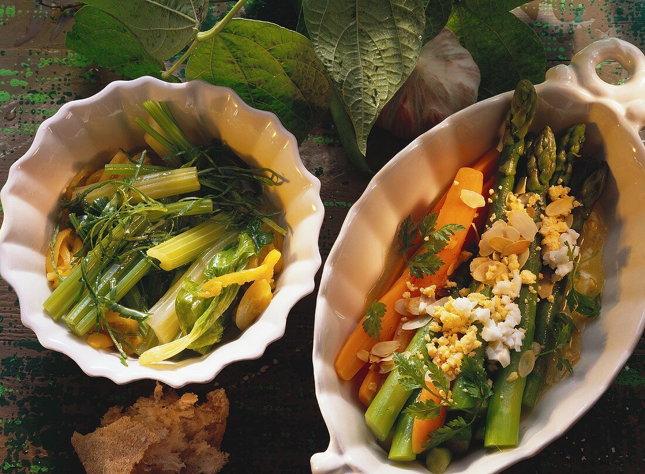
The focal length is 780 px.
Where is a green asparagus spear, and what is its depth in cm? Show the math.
Location: (502, 191)
Endpoints: (460, 408), (525, 80)
Size in the image = √((525 - 460)² + (408 - 80)²) = 334 px
Physical size ≈ 15.2 cm
Distance = focal length · physical size / size in the image = 780 · 15.2 / 334 = 35.5 cm
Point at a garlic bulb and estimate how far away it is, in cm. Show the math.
Location: (433, 88)
Endpoints: (394, 133), (466, 50)
Size in the image = √((466 - 394)² + (133 - 50)²) = 110 px
Physical size ≈ 5.4 cm
Distance = focal length · physical size / size in the image = 780 · 5.4 / 110 = 38.3 cm
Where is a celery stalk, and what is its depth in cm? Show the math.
Location: (112, 247)
Endpoints: (43, 306), (207, 199)
Size in the image = √((207 - 43)² + (306 - 199)²) = 196 px
Physical size ≈ 8.8 cm
Distance = focal length · physical size / size in the image = 780 · 8.8 / 196 = 35.0 cm
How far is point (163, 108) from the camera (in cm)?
35.9
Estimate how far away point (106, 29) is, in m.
0.372
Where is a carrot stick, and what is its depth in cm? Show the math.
Location: (401, 283)
Endpoints: (343, 378), (482, 177)
Size in the image = √((482 - 343)² + (378 - 177)²) = 244 px
Physical size ≈ 11.2 cm
Distance = focal length · physical size / size in the image = 780 · 11.2 / 244 = 35.8 cm
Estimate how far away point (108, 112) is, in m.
0.358
